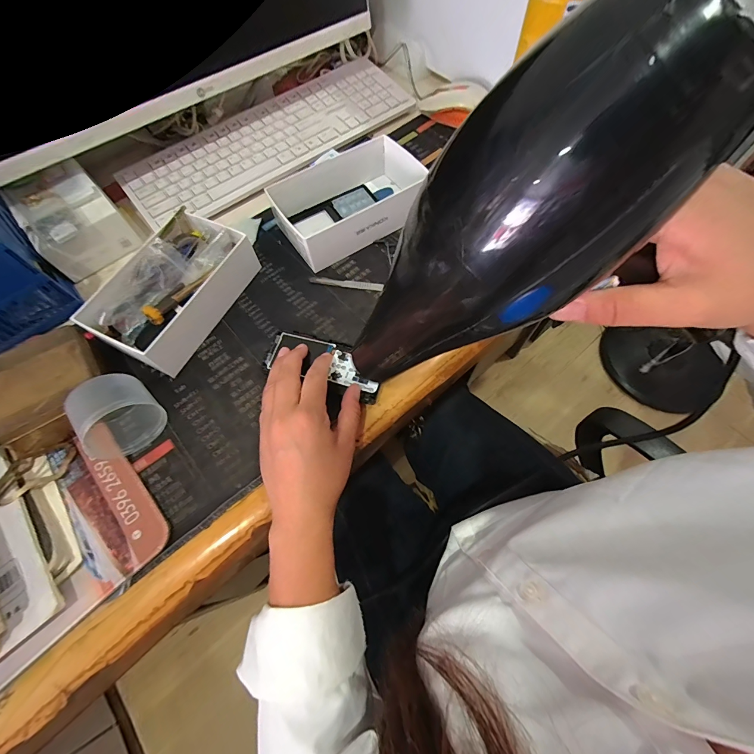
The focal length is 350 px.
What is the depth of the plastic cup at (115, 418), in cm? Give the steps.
Opposite edges: (82, 448), (163, 408)
True size ≈ 8.4 cm
Size in the image = √((163 - 82)² + (448 - 408)²) = 90 px
Depth = focal length × true size / size in the image = 350 × 8.4 / 90 = 32.7 cm
